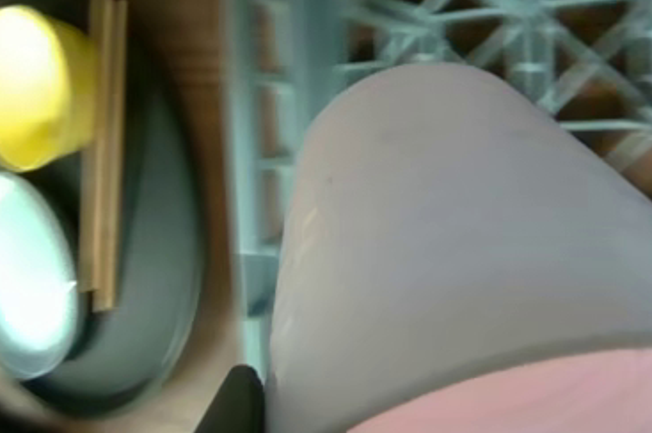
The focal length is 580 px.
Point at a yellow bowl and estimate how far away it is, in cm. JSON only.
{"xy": [29, 82], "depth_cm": 46.7}
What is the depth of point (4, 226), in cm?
54.1
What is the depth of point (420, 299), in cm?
7.9
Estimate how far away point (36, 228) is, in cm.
51.3
